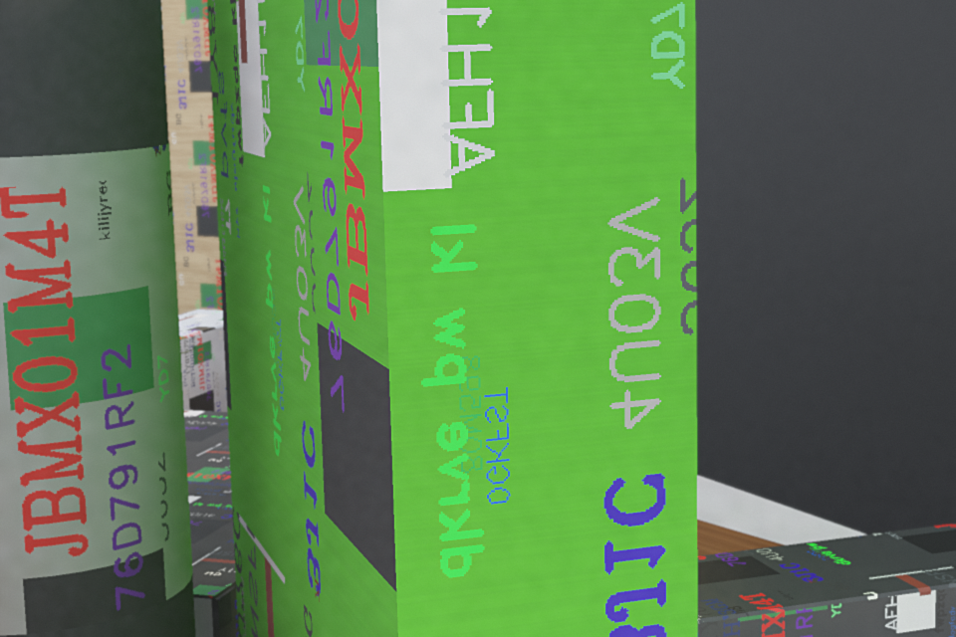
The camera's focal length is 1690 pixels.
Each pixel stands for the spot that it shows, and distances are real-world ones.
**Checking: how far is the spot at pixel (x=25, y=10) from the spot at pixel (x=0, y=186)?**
The Euclidean distance from the spot at pixel (x=25, y=10) to the spot at pixel (x=0, y=186) measures 4 centimetres.

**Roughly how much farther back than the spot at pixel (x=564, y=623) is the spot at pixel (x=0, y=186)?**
The range offset of the spot at pixel (x=0, y=186) beyond the spot at pixel (x=564, y=623) is 7 centimetres.

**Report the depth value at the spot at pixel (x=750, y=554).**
From where the picture was taken, the spot at pixel (x=750, y=554) is about 44 centimetres away.

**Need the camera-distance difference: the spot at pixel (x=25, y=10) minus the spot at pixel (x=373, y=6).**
In this image, the spot at pixel (x=25, y=10) is behind the spot at pixel (x=373, y=6) by roughly 9 centimetres.

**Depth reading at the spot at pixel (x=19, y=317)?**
Relative to the camera, the spot at pixel (x=19, y=317) sits at a depth of 38 centimetres.

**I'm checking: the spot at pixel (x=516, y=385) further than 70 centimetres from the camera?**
No.

